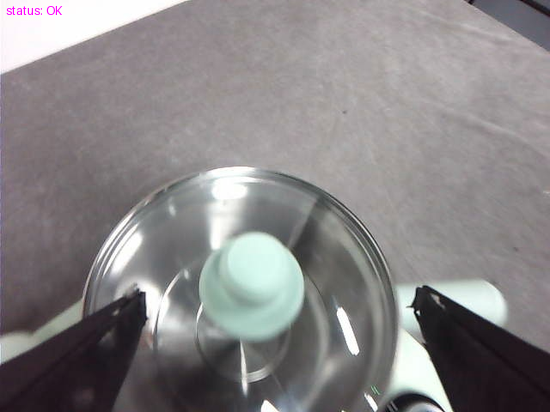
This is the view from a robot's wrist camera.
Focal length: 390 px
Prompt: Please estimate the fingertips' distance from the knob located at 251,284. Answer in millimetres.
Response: 44 millimetres

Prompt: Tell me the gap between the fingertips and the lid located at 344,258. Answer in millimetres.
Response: 113 millimetres

